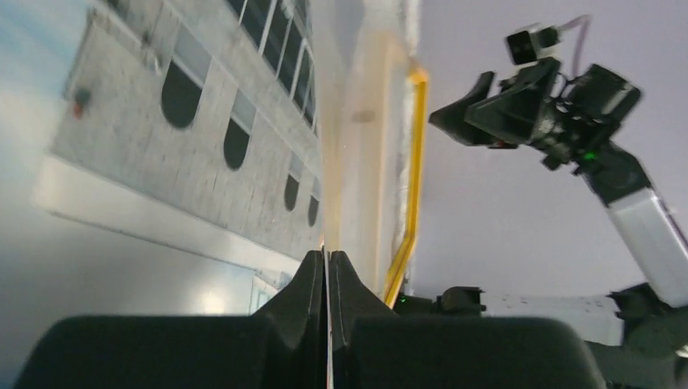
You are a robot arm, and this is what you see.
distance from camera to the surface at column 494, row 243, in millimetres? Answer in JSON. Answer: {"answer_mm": 940}
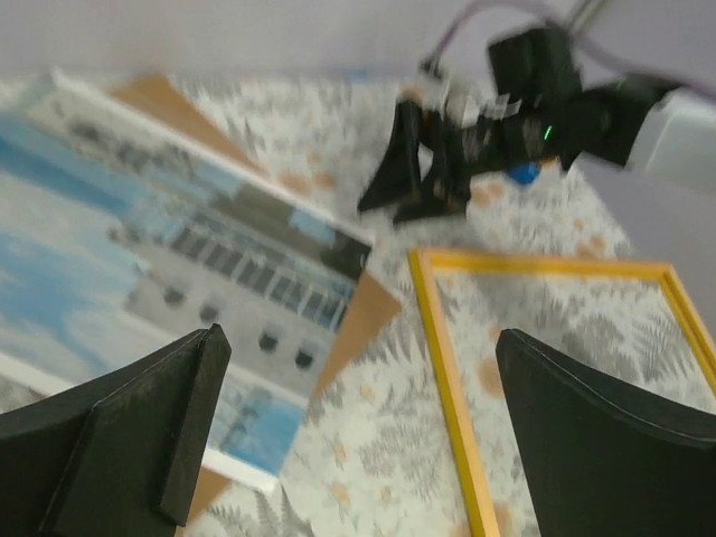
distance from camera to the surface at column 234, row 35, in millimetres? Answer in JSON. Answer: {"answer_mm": 574}
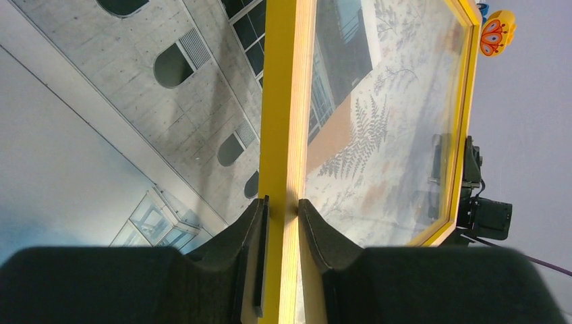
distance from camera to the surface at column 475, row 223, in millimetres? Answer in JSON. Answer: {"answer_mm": 518}
